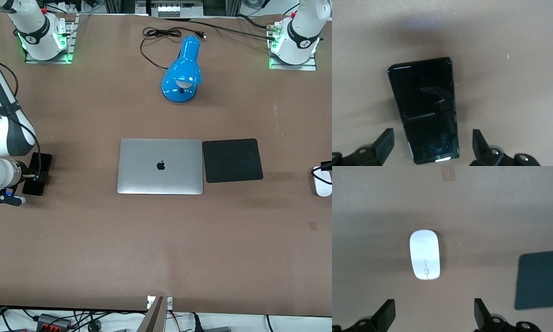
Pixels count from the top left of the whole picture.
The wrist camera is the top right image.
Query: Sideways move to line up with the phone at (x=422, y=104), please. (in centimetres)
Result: 1.5 centimetres left.
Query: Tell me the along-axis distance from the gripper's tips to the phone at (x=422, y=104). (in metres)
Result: 0.005 metres.
